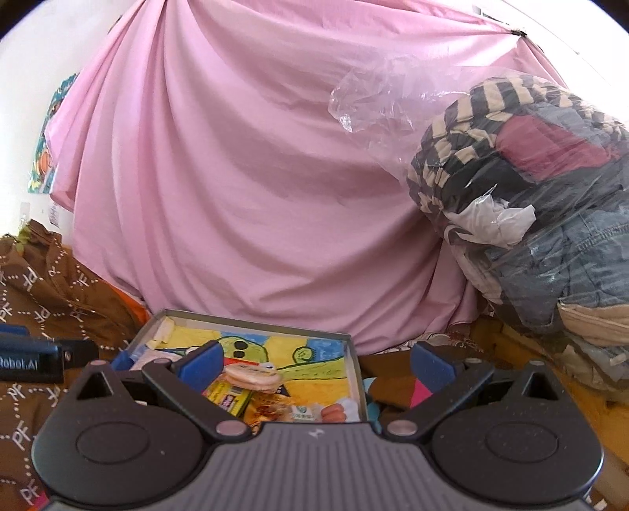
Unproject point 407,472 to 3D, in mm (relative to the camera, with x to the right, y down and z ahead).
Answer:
(16, 37, 42)

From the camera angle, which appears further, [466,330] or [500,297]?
[466,330]

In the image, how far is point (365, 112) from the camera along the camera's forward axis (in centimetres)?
42.4

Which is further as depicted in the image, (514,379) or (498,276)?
(498,276)

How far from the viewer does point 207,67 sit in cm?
46.1

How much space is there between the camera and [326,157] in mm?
504

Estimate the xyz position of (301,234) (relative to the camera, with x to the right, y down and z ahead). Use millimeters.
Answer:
(-29, -68, 517)

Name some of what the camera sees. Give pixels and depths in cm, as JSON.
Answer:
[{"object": "rice cracker", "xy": [253, 376], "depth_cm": 34.1}, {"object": "grey snack tray", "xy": [355, 368], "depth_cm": 43.1}]

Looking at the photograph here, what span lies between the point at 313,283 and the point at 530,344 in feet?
1.372

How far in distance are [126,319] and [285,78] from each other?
1.789 ft

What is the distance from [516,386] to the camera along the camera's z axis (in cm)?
6.4

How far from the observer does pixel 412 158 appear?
0.384 m

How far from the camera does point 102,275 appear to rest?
479mm

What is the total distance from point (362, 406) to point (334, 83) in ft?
1.859

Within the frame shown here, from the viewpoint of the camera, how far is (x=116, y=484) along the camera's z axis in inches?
1.24

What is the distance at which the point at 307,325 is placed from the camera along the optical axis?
0.520 meters

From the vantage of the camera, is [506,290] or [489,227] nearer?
[489,227]

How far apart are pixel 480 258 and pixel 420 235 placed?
0.627ft
